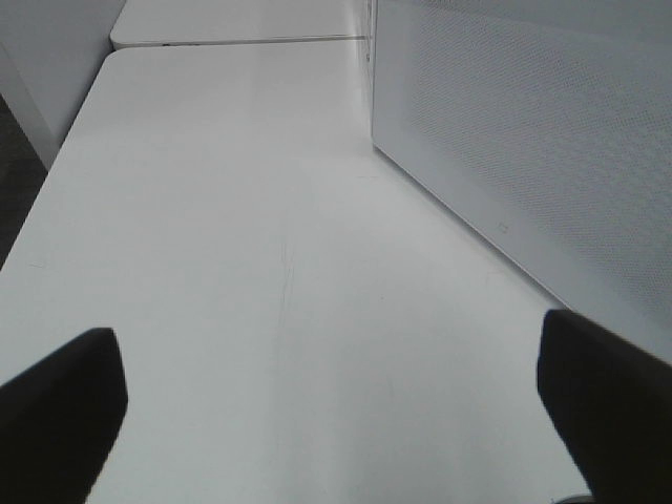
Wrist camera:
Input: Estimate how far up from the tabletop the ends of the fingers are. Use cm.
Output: About 25.6 centimeters
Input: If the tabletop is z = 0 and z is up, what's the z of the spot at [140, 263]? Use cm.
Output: About 0.0 centimeters
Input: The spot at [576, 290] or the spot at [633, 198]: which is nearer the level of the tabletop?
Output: The spot at [576, 290]
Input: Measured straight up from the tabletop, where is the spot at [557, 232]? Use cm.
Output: About 7.2 centimeters
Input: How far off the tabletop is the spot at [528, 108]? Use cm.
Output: About 15.0 centimeters
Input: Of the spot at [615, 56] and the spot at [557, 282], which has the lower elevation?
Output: The spot at [557, 282]
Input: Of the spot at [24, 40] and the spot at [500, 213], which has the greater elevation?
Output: The spot at [24, 40]
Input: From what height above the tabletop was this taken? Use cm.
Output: About 36.8 centimeters
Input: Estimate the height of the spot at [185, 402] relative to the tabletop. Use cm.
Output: About 0.0 centimeters
